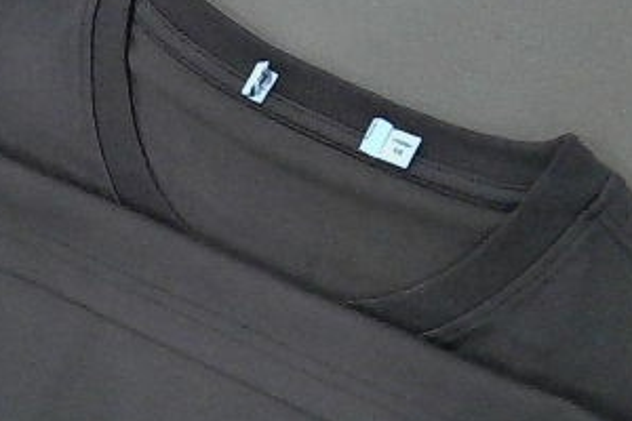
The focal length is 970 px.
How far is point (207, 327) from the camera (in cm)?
36.1
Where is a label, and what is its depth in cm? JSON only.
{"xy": [386, 144], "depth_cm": 34.1}
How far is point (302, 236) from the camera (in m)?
0.354
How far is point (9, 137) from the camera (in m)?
0.396
